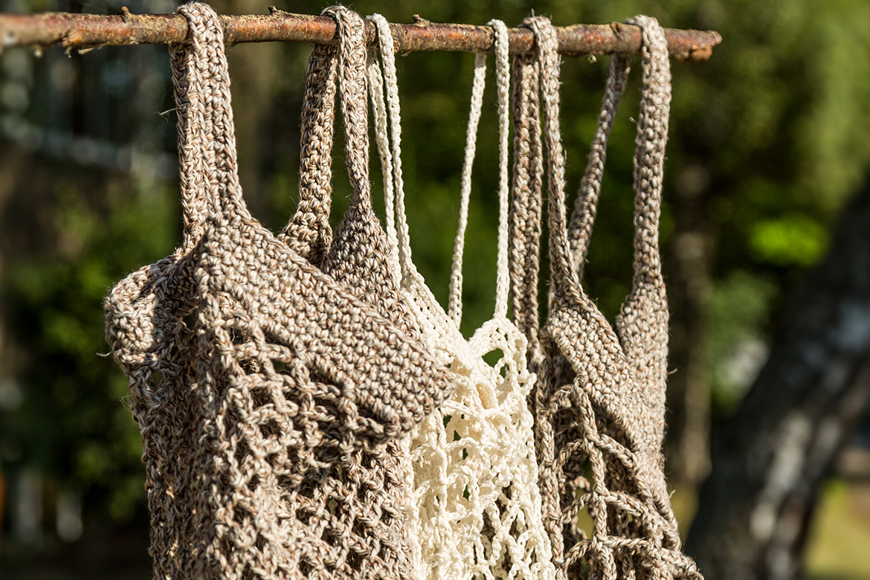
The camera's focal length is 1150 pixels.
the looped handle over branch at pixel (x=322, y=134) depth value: 95 cm.
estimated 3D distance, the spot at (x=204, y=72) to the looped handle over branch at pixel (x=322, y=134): 11 cm.
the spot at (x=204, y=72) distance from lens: 91 cm.
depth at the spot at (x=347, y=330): 89 cm.
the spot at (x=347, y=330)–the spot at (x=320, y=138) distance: 17 cm.
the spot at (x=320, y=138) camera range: 95 cm.
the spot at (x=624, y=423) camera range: 101 cm.
